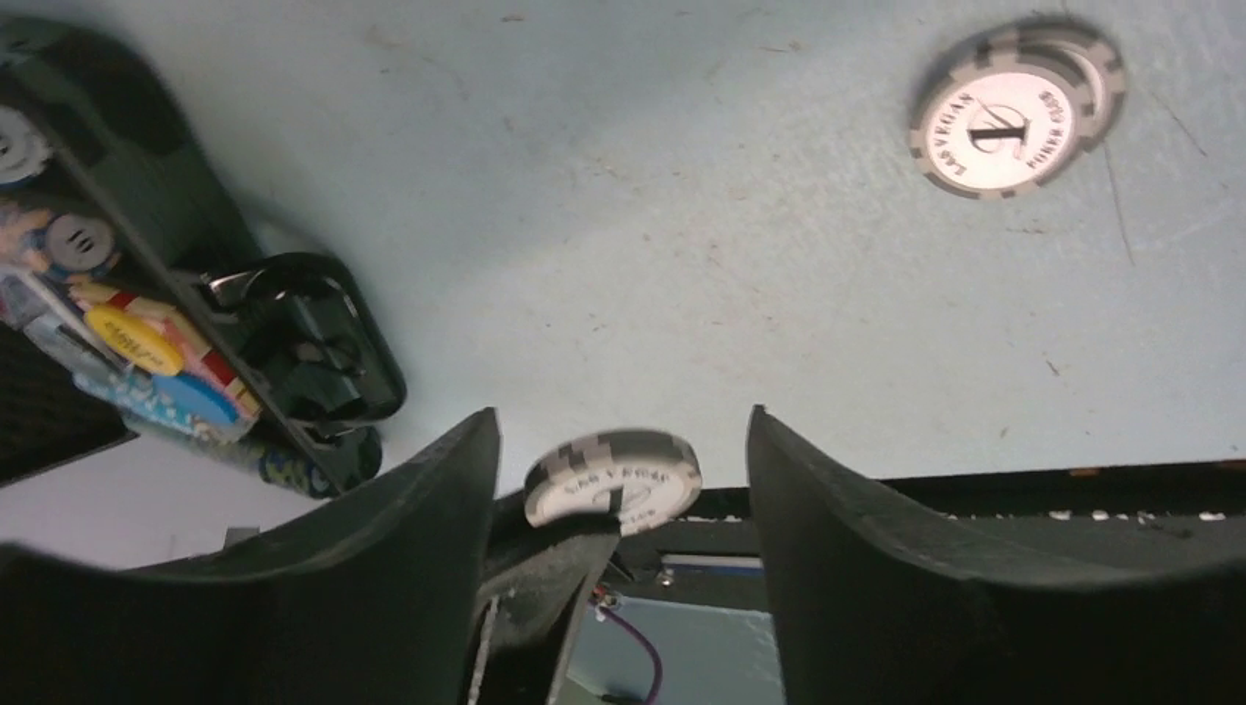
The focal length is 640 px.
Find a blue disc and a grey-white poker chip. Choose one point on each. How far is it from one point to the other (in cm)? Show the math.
Blue disc: pixel (188, 389), depth ≈ 36.0 cm
Grey-white poker chip: pixel (625, 473), depth ≈ 13.4 cm
Offset in the image plane ≈ 25.1 cm
Depth offset = 36.0 - 13.4 = 22.6 cm
Total distance = √(offset in the image plane² + depth offset²) = √(25.1² + 22.6²) = 33.8 cm
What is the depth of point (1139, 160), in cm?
15.6
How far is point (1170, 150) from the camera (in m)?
0.151
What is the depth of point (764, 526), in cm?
13.2
